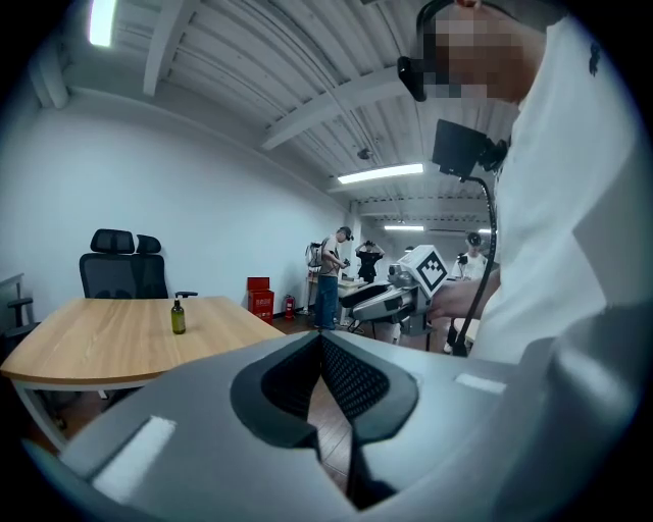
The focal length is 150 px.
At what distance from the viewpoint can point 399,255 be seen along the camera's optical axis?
4.47 m

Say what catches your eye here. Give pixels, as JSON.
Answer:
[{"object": "bottle", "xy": [179, 317]}]

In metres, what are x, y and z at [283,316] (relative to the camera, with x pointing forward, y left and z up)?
(2.260, 0.669, -0.888)

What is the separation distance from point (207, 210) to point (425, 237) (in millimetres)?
5135

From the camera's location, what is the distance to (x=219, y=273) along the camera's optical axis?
4.822ft

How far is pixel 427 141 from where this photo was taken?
1.39 m

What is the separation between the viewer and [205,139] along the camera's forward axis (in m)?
1.08

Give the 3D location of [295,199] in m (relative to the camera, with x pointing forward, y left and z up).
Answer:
(2.225, 0.470, 0.913)

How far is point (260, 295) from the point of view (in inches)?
68.10

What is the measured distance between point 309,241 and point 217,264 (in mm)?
1511

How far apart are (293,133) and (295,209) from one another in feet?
3.54

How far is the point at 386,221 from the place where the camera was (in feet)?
14.55

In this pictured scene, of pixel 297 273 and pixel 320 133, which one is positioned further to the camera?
pixel 297 273

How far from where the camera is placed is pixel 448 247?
3.89 m

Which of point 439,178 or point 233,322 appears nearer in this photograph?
point 233,322

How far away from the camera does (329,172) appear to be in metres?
2.50

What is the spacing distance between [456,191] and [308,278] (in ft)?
11.02

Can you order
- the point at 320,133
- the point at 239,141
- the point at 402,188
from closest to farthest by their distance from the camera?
1. the point at 239,141
2. the point at 320,133
3. the point at 402,188
